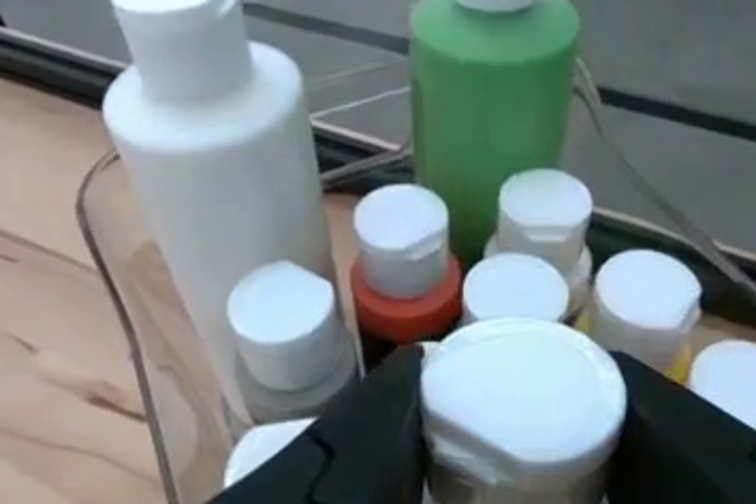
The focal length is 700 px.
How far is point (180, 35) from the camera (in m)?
0.15
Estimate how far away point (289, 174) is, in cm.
17.9
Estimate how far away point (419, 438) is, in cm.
8.6
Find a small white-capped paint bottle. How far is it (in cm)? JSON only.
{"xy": [641, 319], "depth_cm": 17.2}
